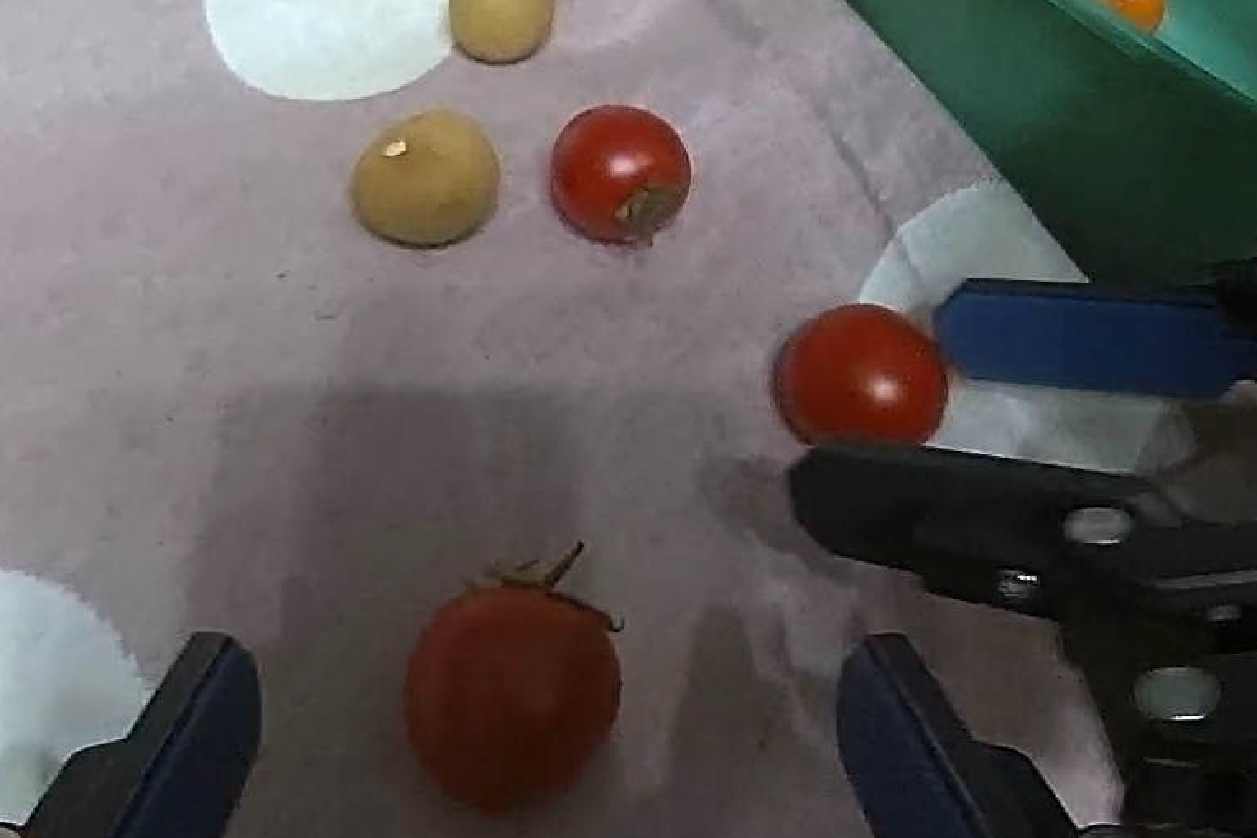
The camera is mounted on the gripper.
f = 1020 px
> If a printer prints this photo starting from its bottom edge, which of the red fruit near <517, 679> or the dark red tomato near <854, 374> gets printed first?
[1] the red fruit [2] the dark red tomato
1
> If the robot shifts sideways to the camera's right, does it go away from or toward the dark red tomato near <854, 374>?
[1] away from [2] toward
2
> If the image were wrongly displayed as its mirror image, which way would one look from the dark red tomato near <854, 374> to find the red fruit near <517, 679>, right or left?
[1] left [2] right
2
